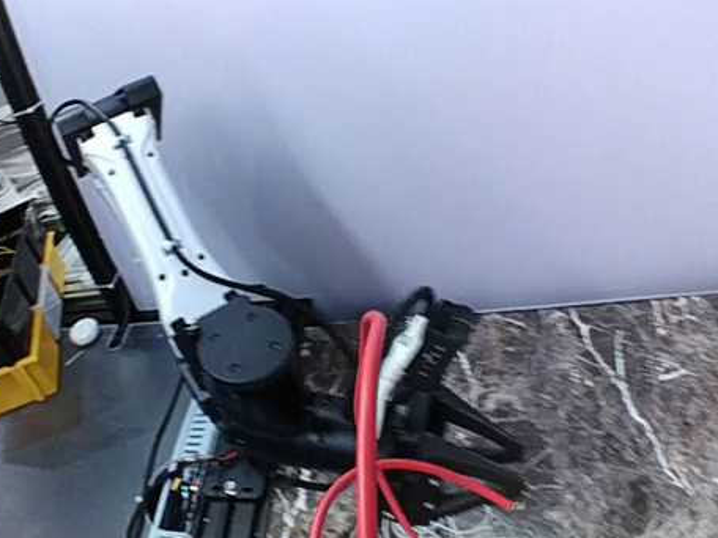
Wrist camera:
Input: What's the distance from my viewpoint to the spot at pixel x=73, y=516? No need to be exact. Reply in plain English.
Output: I'd estimate 0.51m.
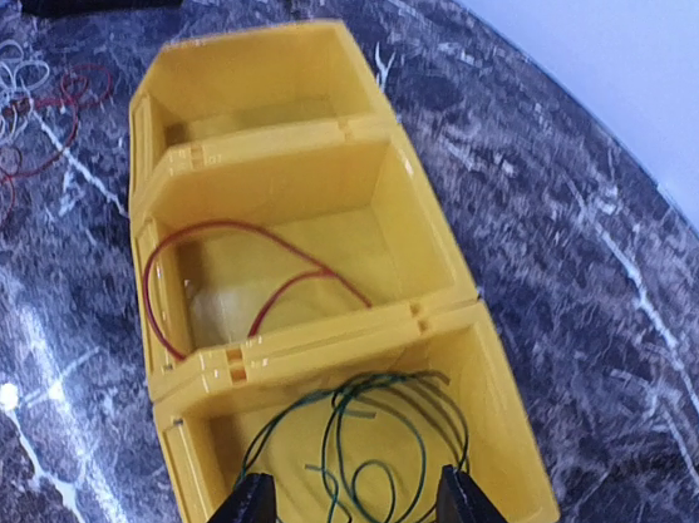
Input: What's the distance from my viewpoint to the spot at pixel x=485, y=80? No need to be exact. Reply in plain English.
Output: I'd estimate 0.41m.
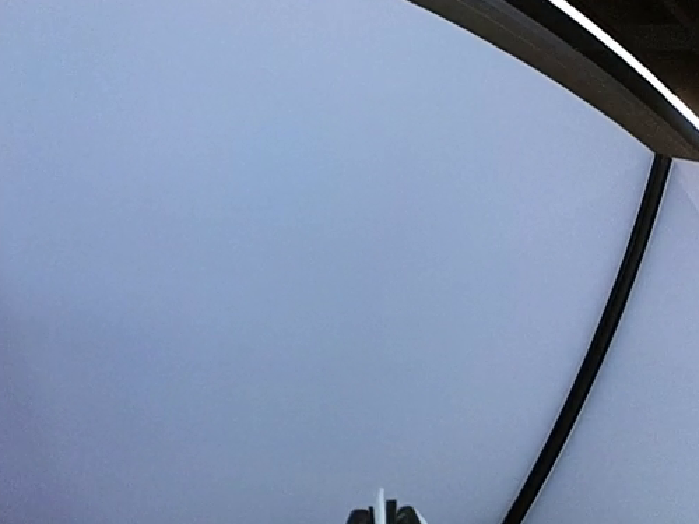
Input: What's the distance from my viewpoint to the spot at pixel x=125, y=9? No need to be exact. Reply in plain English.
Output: I'd estimate 0.46m.
